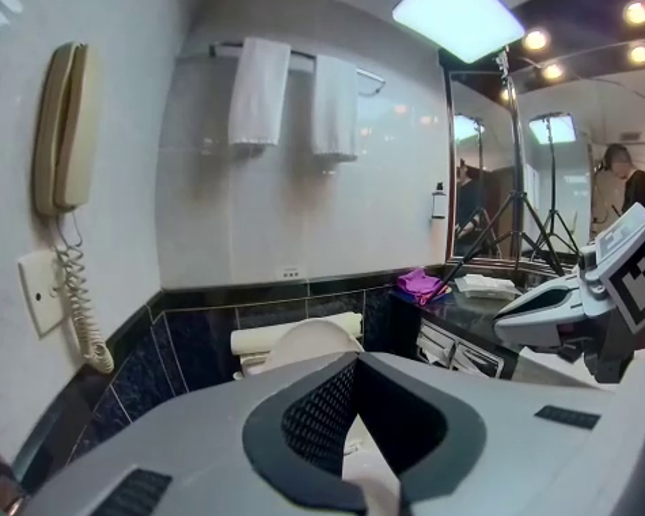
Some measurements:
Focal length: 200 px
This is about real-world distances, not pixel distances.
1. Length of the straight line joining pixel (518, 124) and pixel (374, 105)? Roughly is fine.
0.73 metres
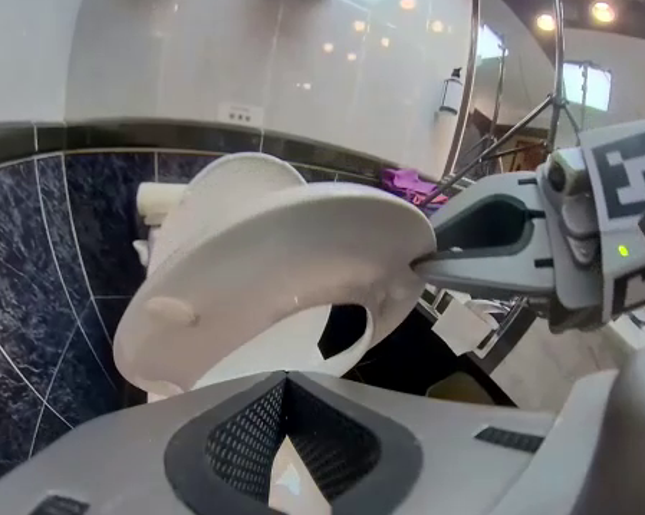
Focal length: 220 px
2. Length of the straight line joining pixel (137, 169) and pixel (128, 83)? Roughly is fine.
0.19 metres
